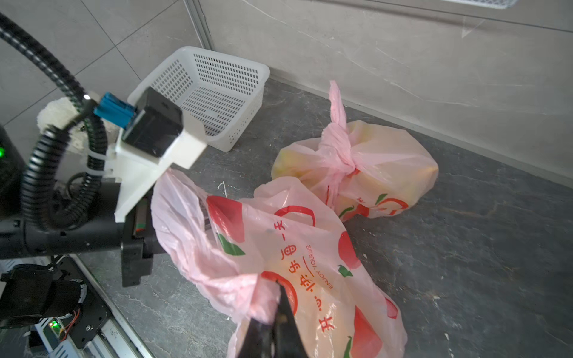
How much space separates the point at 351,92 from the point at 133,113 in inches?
22.50

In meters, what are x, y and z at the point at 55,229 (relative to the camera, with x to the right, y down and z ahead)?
(-0.155, 0.033, 0.141)

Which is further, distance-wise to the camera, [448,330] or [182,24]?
[182,24]

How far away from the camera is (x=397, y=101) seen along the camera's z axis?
0.514m

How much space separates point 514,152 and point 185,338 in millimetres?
781

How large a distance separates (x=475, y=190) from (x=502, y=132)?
13.0cm

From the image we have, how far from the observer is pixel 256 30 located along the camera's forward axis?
0.614m

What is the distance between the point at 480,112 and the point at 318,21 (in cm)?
40.7

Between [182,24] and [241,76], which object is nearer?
[241,76]

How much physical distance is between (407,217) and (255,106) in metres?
0.451

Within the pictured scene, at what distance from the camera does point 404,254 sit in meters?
0.395

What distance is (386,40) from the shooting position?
0.433m

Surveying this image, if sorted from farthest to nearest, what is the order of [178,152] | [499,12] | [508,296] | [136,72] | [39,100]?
[136,72]
[39,100]
[508,296]
[499,12]
[178,152]

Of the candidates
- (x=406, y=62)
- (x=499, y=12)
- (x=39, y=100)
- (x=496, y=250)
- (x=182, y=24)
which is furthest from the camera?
(x=182, y=24)

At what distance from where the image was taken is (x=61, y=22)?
458mm

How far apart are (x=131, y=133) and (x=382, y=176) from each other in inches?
12.97

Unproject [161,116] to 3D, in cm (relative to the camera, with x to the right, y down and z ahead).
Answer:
(-7.4, -3.8, 13.0)

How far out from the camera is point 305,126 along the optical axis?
1.843 feet

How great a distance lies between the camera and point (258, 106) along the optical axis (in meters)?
0.586

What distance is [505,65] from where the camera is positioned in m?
0.356

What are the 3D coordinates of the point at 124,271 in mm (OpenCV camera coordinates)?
(-120, 68, 159)

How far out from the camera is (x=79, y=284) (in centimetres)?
43.2

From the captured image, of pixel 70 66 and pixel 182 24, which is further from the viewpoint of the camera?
pixel 182 24
